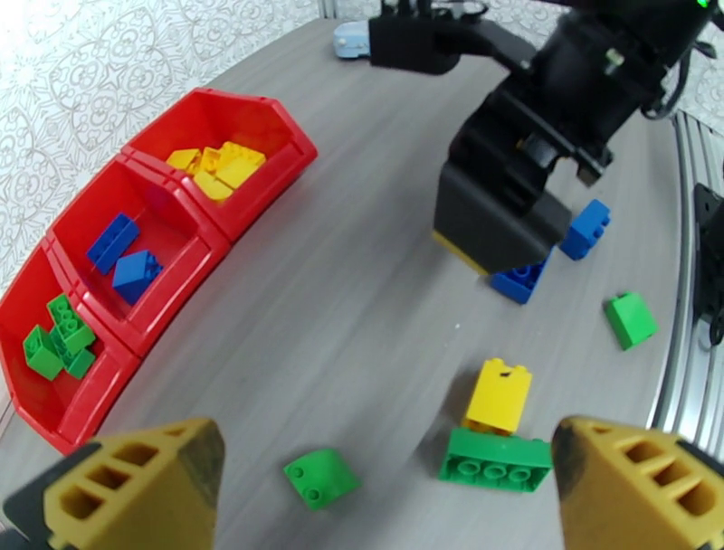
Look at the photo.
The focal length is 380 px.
Input: Of the blue brick at <119, 235> and the yellow brick at <224, 192>, which one is farther from the gripper's fingertips?
A) the blue brick
B) the yellow brick
Output: A) the blue brick
Input: Give the horizontal direction the yellow lego at <496, 405> has to move in to be centred in the image.
A) right
B) left
Output: B) left
Input: Is the yellow lego at <496, 405> positioned on the right or on the left of the small green brick at <320, 474>, as seen in the image?
A) left
B) right
Output: B) right
Input: Ignoring left and right, is the yellow lego at <496, 405> up or down from the blue brick at <119, 235> in the picture?
A) up
B) down
Output: B) down
